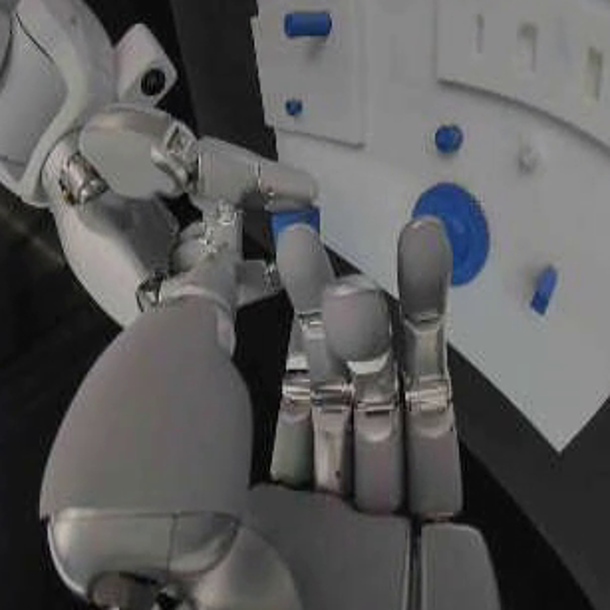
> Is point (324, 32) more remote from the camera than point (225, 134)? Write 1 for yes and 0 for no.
0
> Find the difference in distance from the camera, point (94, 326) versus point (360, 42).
Taking point (360, 42) as the reference, point (94, 326) is farther away by 68.3 cm.
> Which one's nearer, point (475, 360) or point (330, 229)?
In the comparison between point (475, 360) and point (330, 229), the closer to the camera is point (475, 360).
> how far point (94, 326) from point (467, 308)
A straight line from point (94, 326) to point (467, 308) would be 115.0 cm long.
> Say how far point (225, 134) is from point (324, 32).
The estimated distance from point (324, 32) to point (225, 134) is 32.2 cm.
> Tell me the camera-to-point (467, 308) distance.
Point (467, 308) has a depth from the camera of 19.5 cm.
